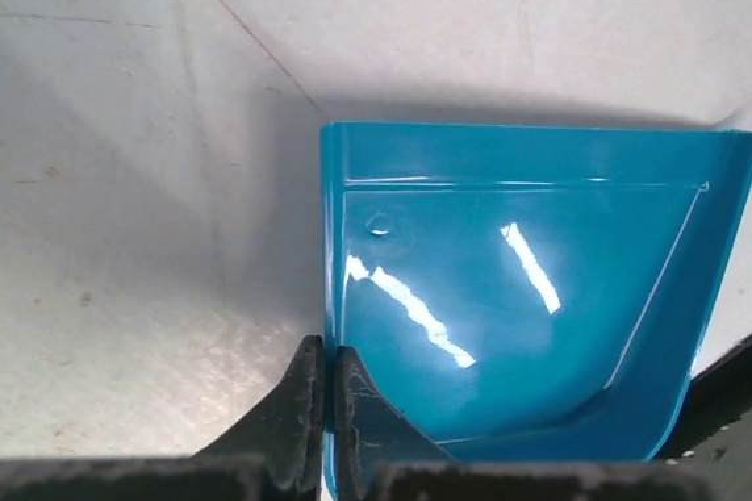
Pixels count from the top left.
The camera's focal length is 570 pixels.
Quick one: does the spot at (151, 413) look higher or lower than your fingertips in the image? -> Lower.
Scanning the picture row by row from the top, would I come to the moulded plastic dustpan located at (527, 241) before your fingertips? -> Yes.
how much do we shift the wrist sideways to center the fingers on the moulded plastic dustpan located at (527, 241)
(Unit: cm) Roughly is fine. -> Right by 6cm.
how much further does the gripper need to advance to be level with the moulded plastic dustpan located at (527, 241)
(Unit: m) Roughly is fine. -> 0.03m.
